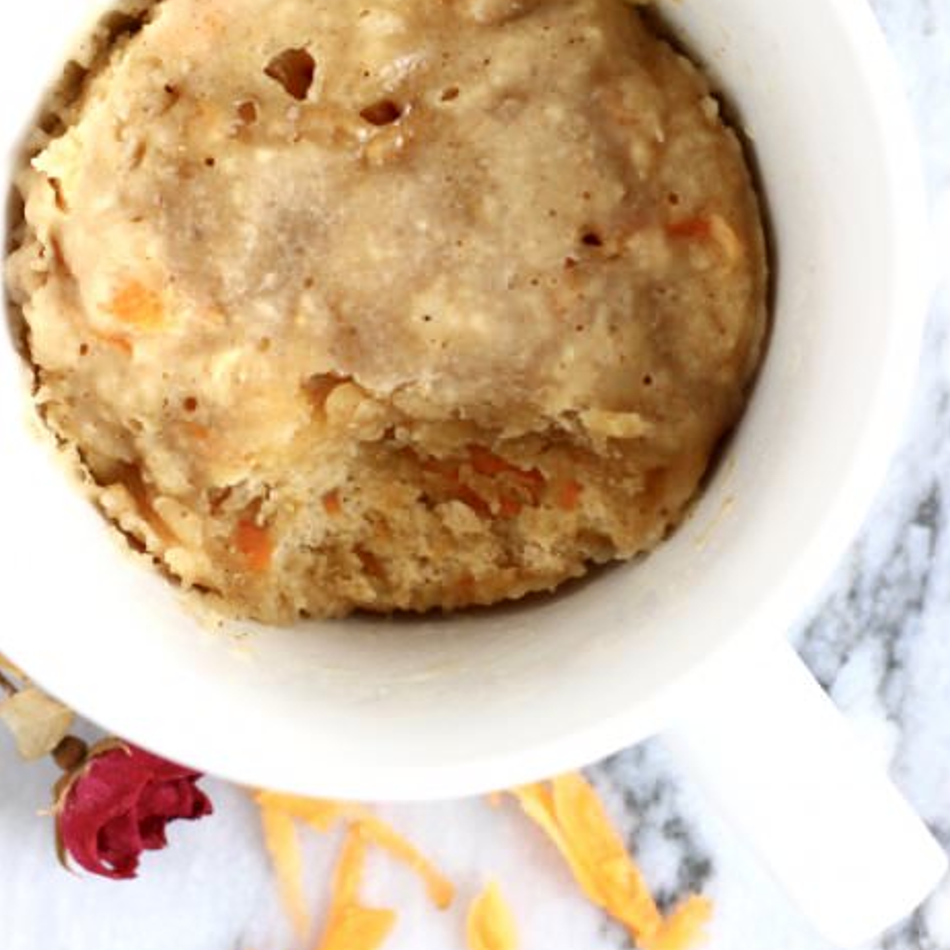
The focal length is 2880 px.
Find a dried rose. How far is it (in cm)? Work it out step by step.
Position in the image: (122, 807)
Opposite edges: (58, 842), (196, 772)
Span in the image = sqrt((196 - 58)^2 + (842 - 772)^2) = 155 px
Actual span ≈ 1.8 cm
Distance = focal length * actual span / span in the image = 2880 * 1.8 / 155 = 33.4 cm
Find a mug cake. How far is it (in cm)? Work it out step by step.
Position in the image: (389, 274)
Opposite edges: (7, 280), (765, 268)
Span in the image = sqrt((765 - 7)^2 + (280 - 268)^2) = 758 px
Actual span ≈ 7.5 cm
Distance = focal length * actual span / span in the image = 2880 * 7.5 / 758 = 28.5 cm
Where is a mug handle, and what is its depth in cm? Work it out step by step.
Position in the image: (807, 794)
Opposite edges: (712, 667), (901, 918)
Span in the image = sqrt((901 - 712)^2 + (918 - 667)^2) = 314 px
Actual span ≈ 3.2 cm
Distance = focal length * actual span / span in the image = 2880 * 3.2 / 314 = 29.4 cm
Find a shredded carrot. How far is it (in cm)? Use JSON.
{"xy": [609, 866], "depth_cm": 33.9}
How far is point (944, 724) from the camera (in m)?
0.339
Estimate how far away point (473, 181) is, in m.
0.281
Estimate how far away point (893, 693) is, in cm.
33.9
